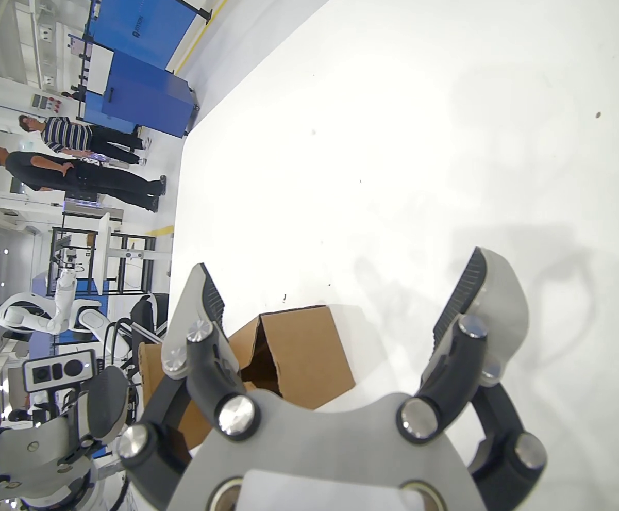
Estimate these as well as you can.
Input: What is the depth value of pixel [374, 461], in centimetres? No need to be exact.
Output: 5cm
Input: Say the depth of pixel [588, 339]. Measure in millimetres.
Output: 118mm
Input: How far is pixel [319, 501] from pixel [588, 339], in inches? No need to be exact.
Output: 7in
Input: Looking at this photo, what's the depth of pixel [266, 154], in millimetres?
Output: 386mm
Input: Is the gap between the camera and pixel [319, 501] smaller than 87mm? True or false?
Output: True
